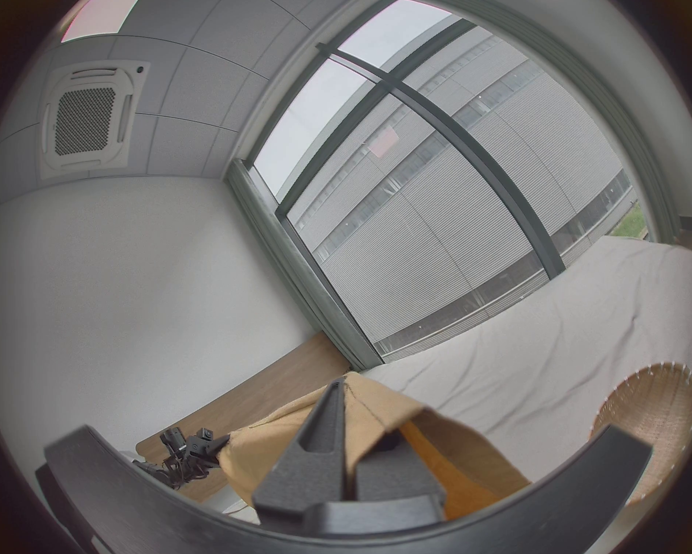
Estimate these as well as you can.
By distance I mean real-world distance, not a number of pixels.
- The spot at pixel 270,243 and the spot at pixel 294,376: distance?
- 112.1 centimetres.
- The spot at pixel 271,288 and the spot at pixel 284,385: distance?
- 79.8 centimetres.
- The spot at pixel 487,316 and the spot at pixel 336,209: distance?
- 136.0 centimetres.
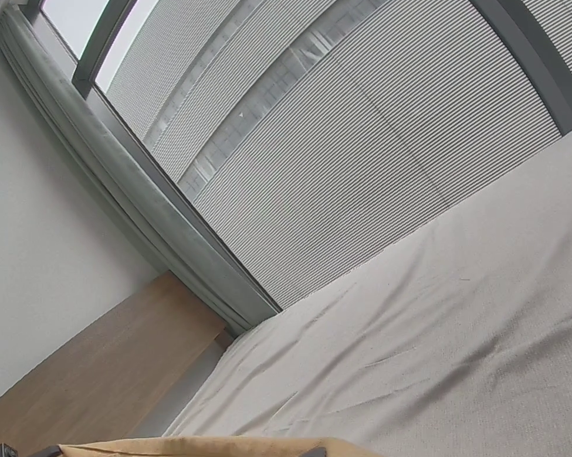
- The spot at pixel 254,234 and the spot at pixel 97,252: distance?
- 73.9 centimetres.
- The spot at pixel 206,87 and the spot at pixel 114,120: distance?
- 57.2 centimetres.
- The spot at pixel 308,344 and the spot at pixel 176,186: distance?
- 109.2 centimetres.
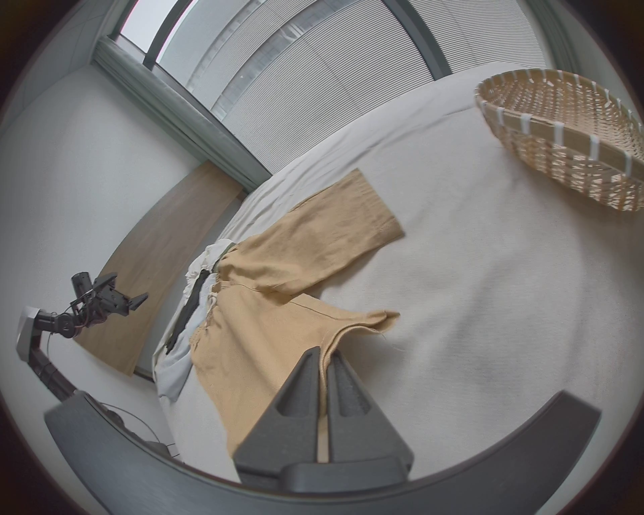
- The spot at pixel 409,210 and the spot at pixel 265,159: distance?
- 141.5 centimetres.
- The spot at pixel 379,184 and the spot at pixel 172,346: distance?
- 69.8 centimetres.
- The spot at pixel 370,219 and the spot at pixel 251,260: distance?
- 26.5 centimetres.
